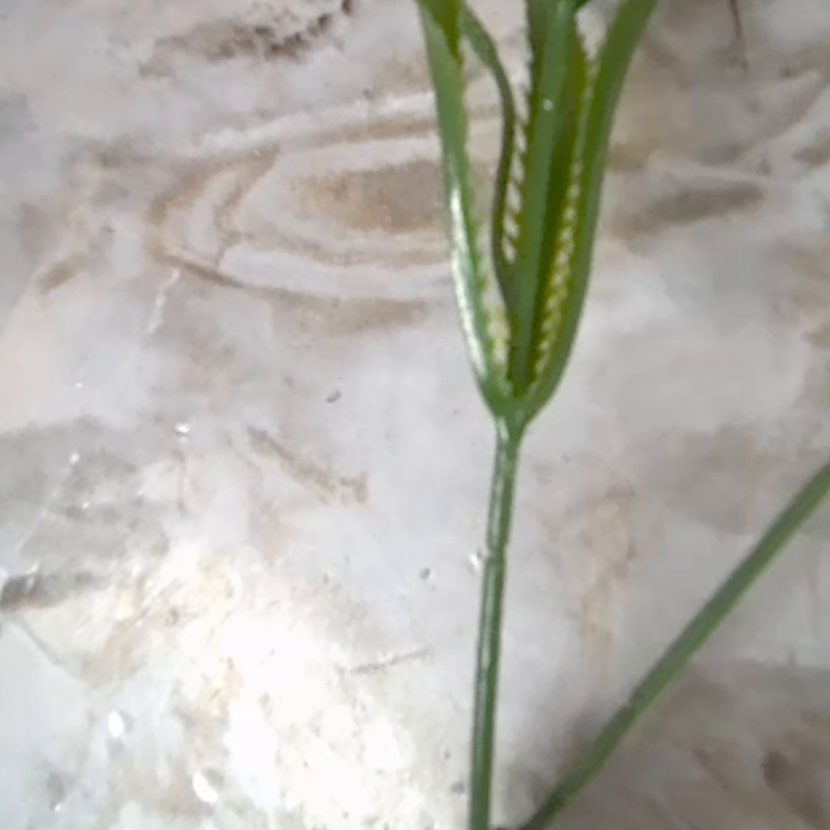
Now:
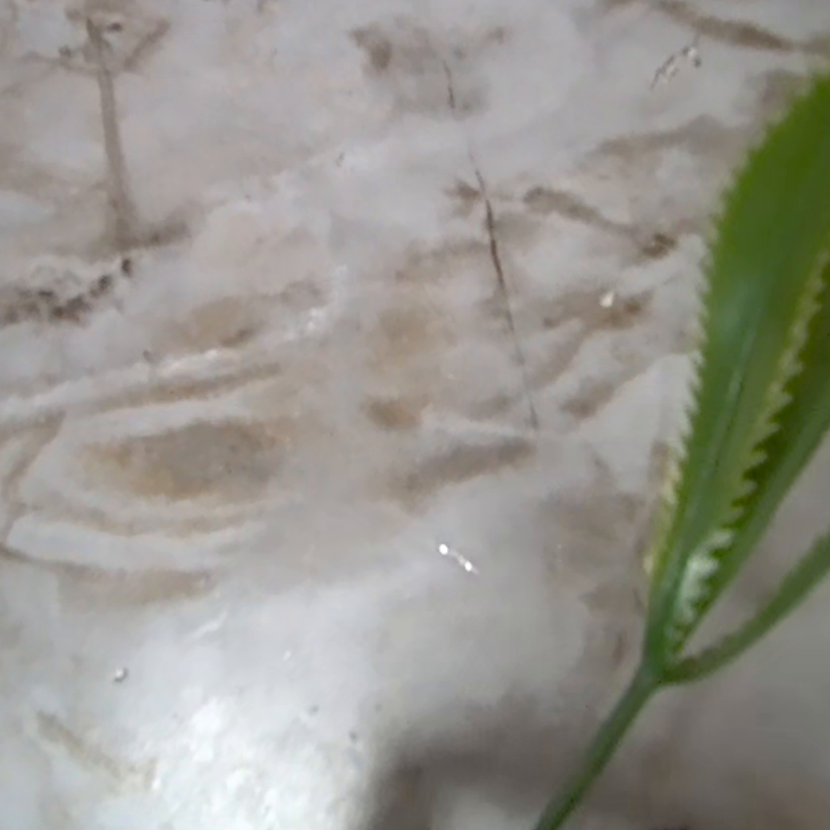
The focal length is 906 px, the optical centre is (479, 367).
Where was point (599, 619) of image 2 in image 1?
[822, 357]
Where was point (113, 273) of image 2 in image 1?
[333, 11]
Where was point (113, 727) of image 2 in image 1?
[325, 443]
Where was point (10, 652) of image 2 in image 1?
[220, 371]
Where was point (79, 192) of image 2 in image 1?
out of view
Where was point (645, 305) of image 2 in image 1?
out of view
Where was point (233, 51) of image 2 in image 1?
out of view
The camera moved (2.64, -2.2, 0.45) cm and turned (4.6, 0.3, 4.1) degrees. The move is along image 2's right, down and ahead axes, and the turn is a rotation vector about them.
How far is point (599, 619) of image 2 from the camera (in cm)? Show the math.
In image 1: (822, 357)
Lens distortion: small, but non-square pixels can throw off triangulation
Depth by eye ≈ 10.3 cm
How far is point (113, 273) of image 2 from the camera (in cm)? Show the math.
In image 1: (333, 11)
Lens distortion: small, but non-square pixels can throw off triangulation
Depth by eye ≈ 12.4 cm
